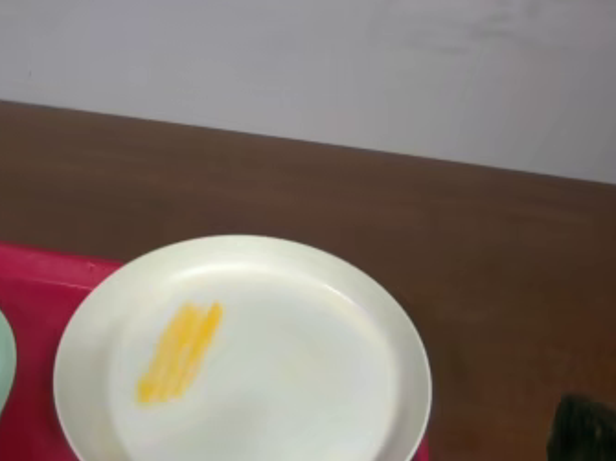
Q: In which direction, right or left, would the red tray at pixel column 35, row 283 travel across the frame if it were taken away from the middle?
A: left
Q: Is the red tray at pixel column 35, row 283 farther from the right or left edge of the photo?
A: right
